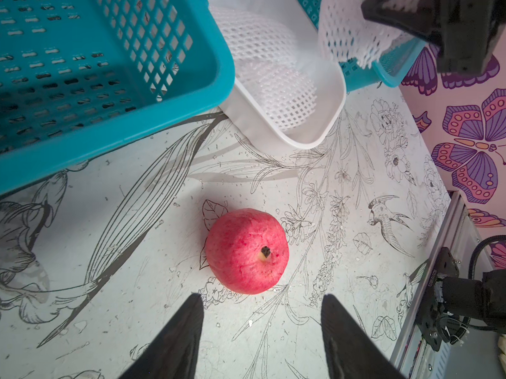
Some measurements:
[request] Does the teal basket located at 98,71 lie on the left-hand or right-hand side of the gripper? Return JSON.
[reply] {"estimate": "left"}
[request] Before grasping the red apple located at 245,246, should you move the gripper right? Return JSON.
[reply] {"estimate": false}
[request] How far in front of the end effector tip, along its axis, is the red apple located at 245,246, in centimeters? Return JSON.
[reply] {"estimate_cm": 6.8}
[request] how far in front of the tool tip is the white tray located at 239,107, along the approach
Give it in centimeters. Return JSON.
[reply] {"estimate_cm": 17.2}
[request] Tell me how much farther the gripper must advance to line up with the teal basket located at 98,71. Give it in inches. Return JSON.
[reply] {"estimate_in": 6.2}
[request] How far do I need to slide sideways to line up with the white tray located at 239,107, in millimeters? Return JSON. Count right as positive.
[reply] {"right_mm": -26}
